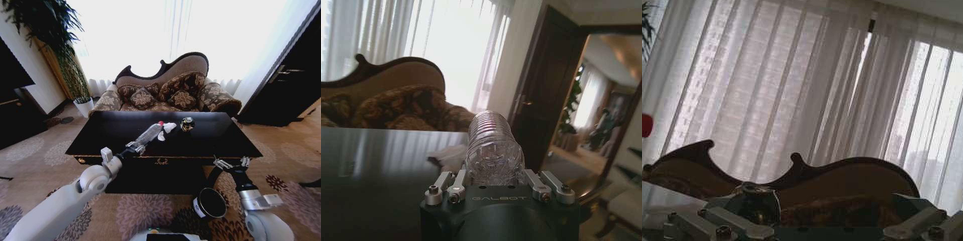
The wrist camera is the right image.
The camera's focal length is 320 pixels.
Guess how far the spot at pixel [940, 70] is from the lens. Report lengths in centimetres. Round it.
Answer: Close to 259 centimetres.
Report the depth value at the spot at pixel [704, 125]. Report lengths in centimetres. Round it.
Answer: That's 257 centimetres.
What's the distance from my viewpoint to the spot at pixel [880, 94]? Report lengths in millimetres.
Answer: 2587 millimetres from the camera.
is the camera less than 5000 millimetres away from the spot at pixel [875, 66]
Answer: Yes.
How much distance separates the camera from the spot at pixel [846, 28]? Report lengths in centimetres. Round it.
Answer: Looks like 265 centimetres.
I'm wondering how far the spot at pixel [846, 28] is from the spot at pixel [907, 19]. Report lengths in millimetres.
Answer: Straight line: 518 millimetres.
